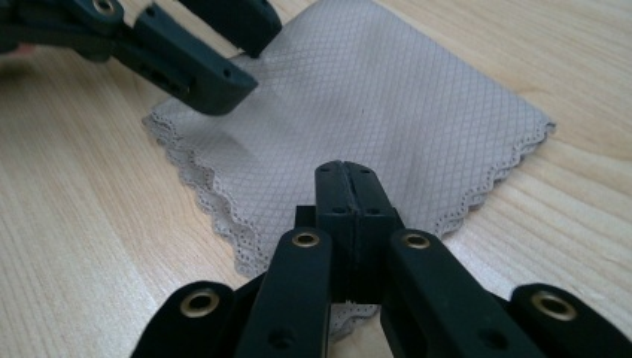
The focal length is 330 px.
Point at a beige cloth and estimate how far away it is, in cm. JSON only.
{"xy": [373, 97], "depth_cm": 14.5}
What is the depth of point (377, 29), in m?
0.16
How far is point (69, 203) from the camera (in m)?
0.13
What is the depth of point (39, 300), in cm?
11.2
